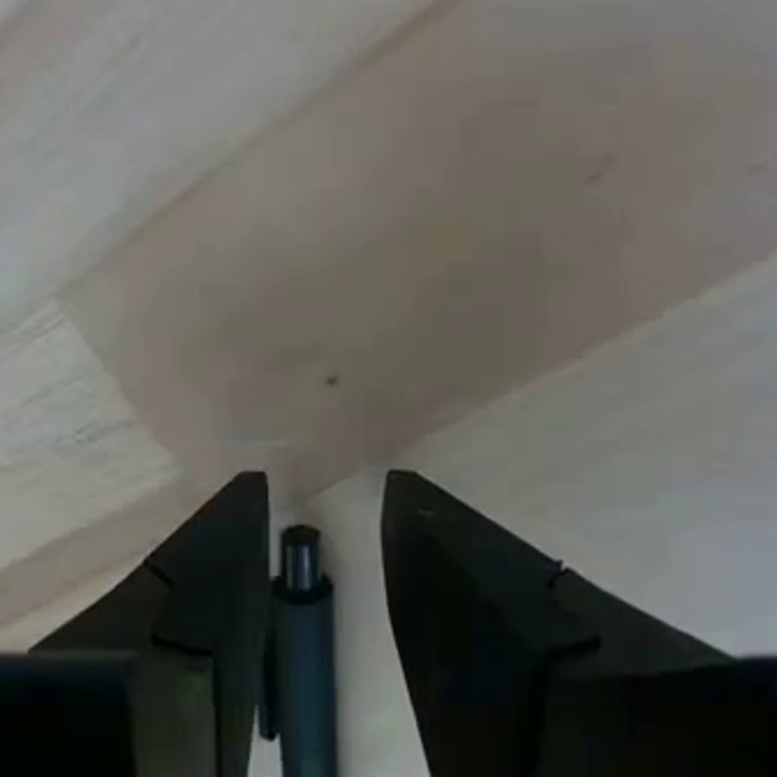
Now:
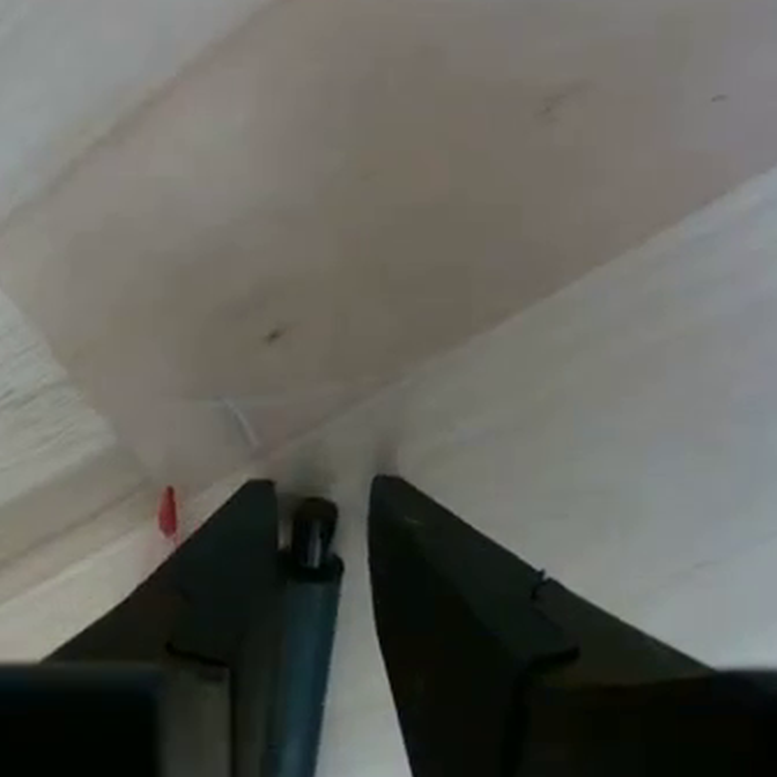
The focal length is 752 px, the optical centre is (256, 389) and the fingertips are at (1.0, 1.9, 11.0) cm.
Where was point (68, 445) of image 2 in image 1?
[135, 477]
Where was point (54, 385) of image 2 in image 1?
[124, 422]
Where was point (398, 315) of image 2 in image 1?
[440, 373]
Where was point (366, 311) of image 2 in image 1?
[410, 368]
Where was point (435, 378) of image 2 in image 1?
[479, 426]
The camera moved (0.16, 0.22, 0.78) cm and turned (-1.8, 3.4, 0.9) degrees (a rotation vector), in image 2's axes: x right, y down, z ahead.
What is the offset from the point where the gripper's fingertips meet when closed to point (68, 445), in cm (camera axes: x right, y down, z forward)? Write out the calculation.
In image 1: (135, 477)
Lens distortion: small
Corrected for the turn = (135, 477) rotated by (1.8, -3.4, -0.9) degrees = (90, 456)
Shift in x = 90 − 68 = 22 px
Pixels from centre = 90 − 256 = -166 px
Depth = (focal length × move right − pixels from centre × move ahead) ÷ shift = (752 × 0.16 − (-166) × 0.78) ÷ 22 = (120.32 − (-129.48)) ÷ 22 = 249.8 ÷ 22 = 11.4 cm
Right of the camera = (x − centre x) × depth ÷ focal length = (68 − 256) × 11.4 ÷ 752 = -2.9 cm
Down from the camera = (y − centre y) × depth ÷ focal length = (445 − 389) × 11.4 ÷ 752 = 0.8 cm
Offset = (right, down, depth) − fingertips = (-2.9, 0.8, 11.4) − (1.0, 1.9, 11.0) = (-3.9, -1.1, 0.4) cm
Would the fingertips close on that exact spot? maybe
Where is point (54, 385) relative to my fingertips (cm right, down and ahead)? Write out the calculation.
In image 1: (124, 422)
Lens distortion: small
Corrected for the turn = (124, 422) rotated by (1.8, -3.4, -0.9) degrees = (78, 401)
Shift in x = 78 − 54 = 24 px
Pixels from centre = 78 − 256 = -178 px
Depth = (focal length × move right − pixels from centre × move ahead) ÷ shift = (752 × 0.16 − (-178) × 0.78) ÷ 24 = (120.32 − (-138.84)) ÷ 24 = 259.16 ÷ 24 = 10.8 cm
Right of the camera = (x − centre x) × depth ÷ focal length = (54 − 256) × 10.8 ÷ 752 = -2.9 cm
Down from the camera = (y − centre y) × depth ÷ focal length = (385 − 389) × 10.8 ÷ 752 = -0.1 cm
Offset = (right, down, depth) − fingertips = (-2.9, -0.1, 10.8) − (1.0, 1.9, 11.0) = (-3.9, -2.0, -0.2) cm
Would the fingertips close on that exact spot? no
